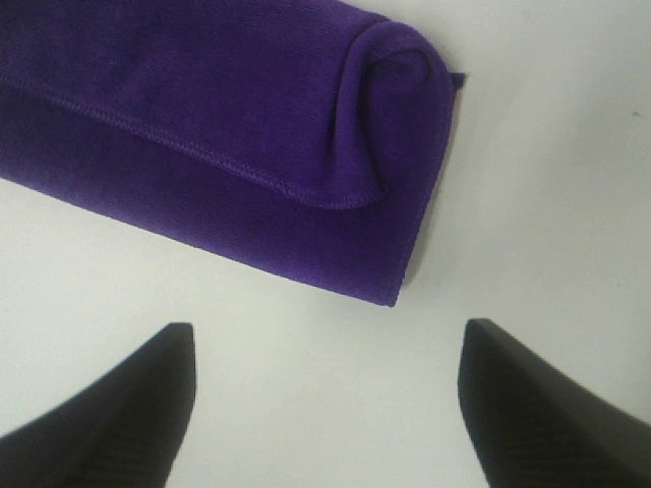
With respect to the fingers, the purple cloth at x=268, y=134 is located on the left.
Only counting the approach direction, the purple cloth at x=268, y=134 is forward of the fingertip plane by 5in.
